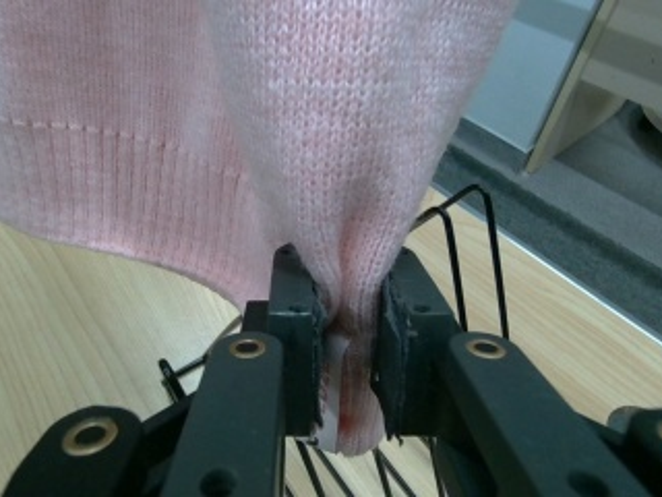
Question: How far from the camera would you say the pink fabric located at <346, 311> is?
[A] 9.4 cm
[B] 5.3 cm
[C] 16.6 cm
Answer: A

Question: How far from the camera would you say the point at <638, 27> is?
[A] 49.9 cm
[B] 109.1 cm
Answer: B

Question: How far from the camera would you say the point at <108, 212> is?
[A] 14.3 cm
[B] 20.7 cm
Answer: A

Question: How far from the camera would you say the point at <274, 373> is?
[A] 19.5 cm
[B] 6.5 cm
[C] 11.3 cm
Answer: B

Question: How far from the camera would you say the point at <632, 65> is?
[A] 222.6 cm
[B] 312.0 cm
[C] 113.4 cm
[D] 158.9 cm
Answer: C

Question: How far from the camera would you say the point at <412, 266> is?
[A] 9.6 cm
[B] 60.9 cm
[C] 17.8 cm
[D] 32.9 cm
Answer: A

